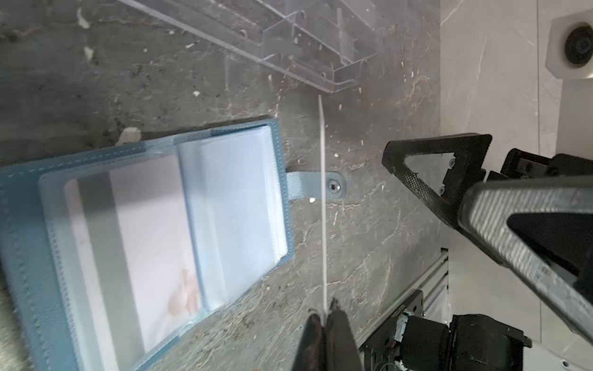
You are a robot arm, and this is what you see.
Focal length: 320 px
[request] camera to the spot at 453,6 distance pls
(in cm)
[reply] 65.6 centimetres
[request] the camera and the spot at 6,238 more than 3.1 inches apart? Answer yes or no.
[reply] Yes
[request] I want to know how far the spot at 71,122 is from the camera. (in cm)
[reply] 14.7 centimetres
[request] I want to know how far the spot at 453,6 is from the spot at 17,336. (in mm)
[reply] 818 millimetres
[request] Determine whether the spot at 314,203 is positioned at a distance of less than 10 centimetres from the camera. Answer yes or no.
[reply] No
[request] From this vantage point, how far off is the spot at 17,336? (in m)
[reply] 0.141 metres
